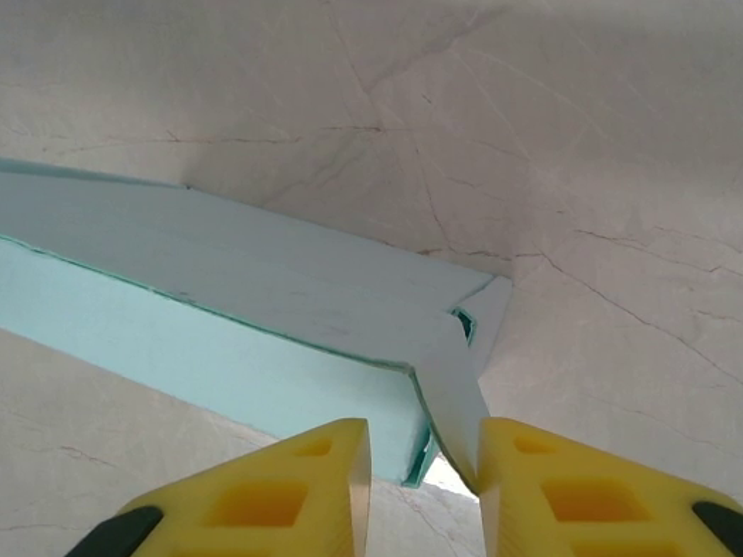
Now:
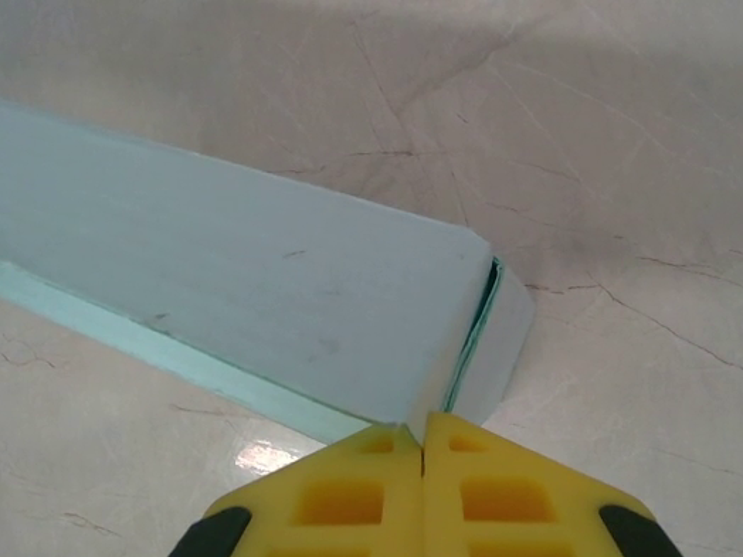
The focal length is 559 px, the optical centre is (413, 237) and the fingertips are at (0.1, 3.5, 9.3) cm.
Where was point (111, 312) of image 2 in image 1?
[132, 285]
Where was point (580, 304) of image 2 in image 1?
[525, 269]
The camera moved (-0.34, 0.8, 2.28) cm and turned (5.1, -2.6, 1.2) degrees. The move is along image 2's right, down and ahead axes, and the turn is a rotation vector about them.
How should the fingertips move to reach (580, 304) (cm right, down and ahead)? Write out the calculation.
Same point in image 1: (525, 269)
Lens distortion: small
Without the rotation = (525, 269) rotated by (-5.1, 2.6, -1.2) degrees = (554, 317)
Parallax in x = 554 - 580 = -26 px
Pixels from centre = 554 - 413 = 141 px
Depth = (focal length * move right - pixels from centre * move ahead) / parallax = (559 * (-0.34) - 141 * 2.28) / (-26) = (-190.06 - 321.48) / (-26) = -511.54 / (-26) = 19.7 cm
Right of the camera = (x - centre x) * depth / focal length = (580 - 413) * 19.7 / 559 = 5.9 cm
Down from the camera = (y - centre y) * depth / focal length = (304 - 237) * 19.7 / 559 = 2.4 cm
Offset = (right, down, depth) - fingertips = (5.9, 2.4, 19.7) - (0.1, 3.5, 9.3) = (5.8, -1.1, 10.4) cm
Between the fingers? no
